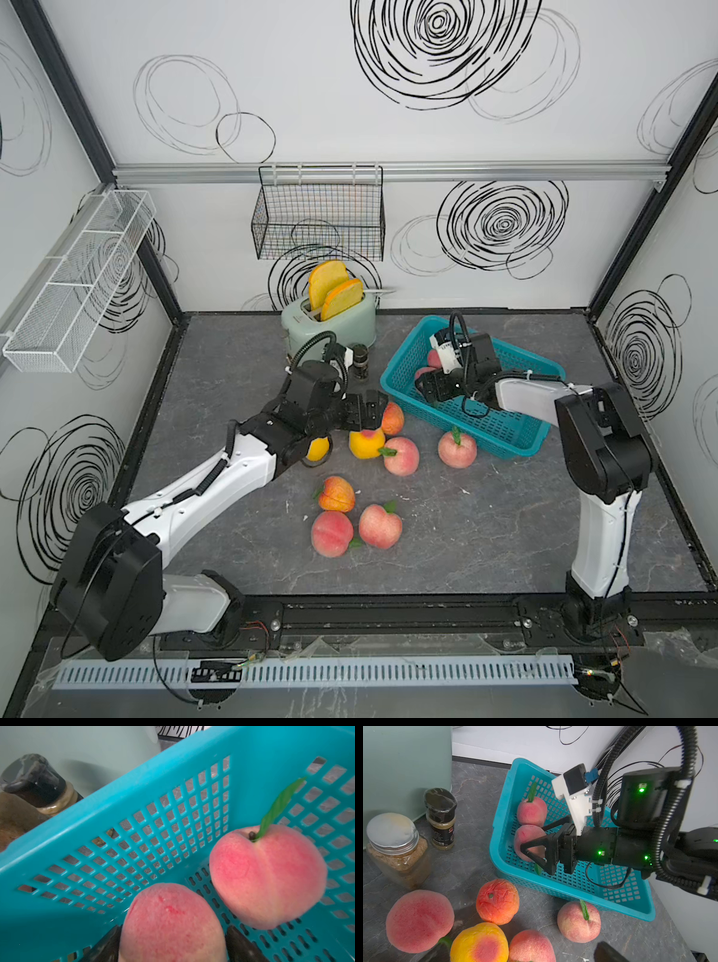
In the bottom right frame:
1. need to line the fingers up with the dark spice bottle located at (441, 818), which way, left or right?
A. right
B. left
B. left
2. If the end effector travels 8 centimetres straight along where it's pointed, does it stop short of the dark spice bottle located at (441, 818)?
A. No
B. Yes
B. Yes
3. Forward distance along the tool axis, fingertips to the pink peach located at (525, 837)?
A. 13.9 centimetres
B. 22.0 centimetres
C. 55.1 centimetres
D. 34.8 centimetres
B. 22.0 centimetres
